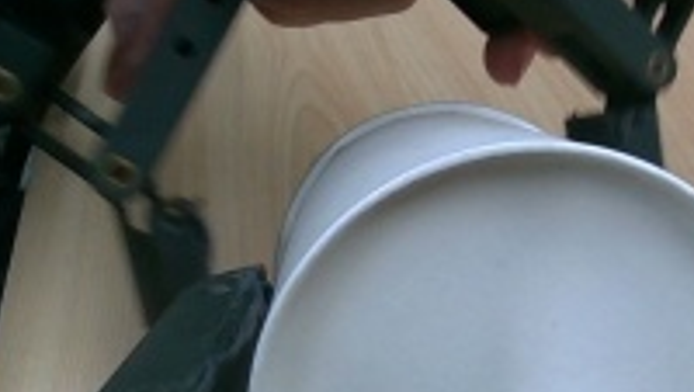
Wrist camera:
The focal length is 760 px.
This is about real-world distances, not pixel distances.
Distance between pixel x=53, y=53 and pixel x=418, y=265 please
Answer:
~9.1 cm
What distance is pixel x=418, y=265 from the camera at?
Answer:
~7.7 cm
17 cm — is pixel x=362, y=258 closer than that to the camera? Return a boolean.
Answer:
true
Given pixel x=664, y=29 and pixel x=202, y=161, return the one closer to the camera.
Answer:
pixel x=664, y=29
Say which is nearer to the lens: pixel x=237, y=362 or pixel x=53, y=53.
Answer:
pixel x=237, y=362
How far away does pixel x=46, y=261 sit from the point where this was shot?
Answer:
~30.7 cm
